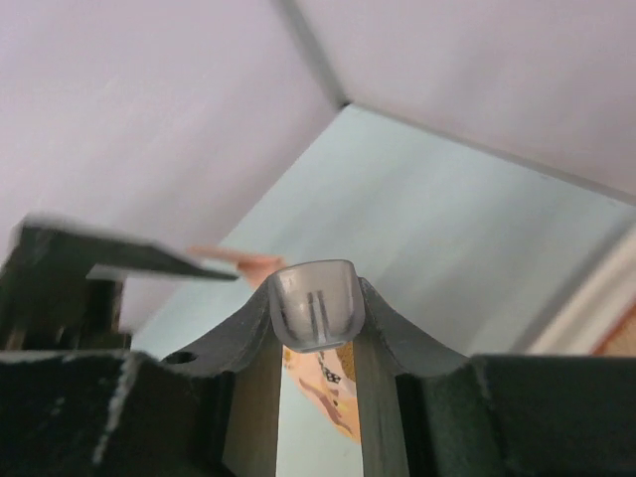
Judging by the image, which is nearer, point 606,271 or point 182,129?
point 606,271

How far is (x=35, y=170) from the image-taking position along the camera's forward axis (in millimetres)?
591

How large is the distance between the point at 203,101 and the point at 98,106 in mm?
169

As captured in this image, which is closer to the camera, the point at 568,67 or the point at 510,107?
the point at 568,67

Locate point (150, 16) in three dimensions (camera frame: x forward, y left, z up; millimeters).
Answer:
(587, 259, 333)

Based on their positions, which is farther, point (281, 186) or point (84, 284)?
point (281, 186)

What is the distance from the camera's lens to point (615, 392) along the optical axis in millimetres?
32

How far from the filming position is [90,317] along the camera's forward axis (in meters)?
0.249

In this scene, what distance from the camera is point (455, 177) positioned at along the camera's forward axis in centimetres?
61.8

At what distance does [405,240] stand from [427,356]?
53.4cm

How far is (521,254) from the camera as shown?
1.663 ft

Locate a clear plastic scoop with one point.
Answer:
[314, 298]

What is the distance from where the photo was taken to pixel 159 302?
83.7 cm

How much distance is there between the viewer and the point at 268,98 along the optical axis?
30.27 inches

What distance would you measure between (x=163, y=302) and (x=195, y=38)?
0.529m

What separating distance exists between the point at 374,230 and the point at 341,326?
0.538 metres

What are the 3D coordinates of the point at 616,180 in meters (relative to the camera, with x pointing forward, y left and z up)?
(0.483, -0.371, 0.069)

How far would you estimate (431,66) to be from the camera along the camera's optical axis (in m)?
0.567
